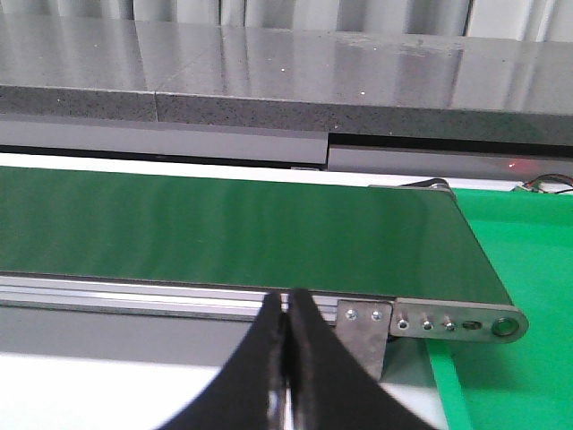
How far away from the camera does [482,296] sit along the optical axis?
0.909 feet

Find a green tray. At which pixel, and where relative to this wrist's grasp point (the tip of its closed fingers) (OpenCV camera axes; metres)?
[528, 260], offset (0.233, 0.022, 0.312)

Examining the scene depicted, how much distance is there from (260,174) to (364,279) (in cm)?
31.8

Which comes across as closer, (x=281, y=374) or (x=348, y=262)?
(x=281, y=374)

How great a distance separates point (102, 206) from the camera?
1.174 feet

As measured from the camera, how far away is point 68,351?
1.042 ft

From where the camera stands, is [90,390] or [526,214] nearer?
[90,390]

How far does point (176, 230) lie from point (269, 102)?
26.8cm

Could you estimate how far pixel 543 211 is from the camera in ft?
1.577

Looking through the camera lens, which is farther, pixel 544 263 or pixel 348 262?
pixel 544 263

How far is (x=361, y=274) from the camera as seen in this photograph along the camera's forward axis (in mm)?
292

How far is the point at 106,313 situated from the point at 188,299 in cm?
9.3

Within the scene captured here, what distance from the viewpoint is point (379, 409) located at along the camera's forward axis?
2.55 inches

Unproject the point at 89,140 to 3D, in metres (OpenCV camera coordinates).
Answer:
(-0.260, -0.087, 0.596)

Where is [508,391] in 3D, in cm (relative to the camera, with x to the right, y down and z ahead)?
(15.0, 12.5, 29.6)

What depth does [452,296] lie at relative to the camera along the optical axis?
10.84 inches

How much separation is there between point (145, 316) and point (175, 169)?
0.903 feet

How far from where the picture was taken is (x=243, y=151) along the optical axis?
59.7 cm
